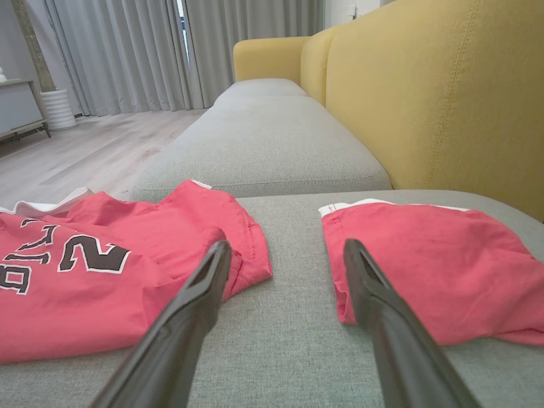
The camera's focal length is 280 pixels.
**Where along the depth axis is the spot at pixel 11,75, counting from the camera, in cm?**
257.1 centimeters

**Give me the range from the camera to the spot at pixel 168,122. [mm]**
2893 millimeters

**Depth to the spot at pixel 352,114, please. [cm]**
94.8 centimeters

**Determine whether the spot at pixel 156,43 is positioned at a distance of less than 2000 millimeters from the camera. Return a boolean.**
false

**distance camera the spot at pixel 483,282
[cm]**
17.7 centimeters

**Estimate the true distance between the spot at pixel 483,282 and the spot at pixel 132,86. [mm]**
3965 millimeters

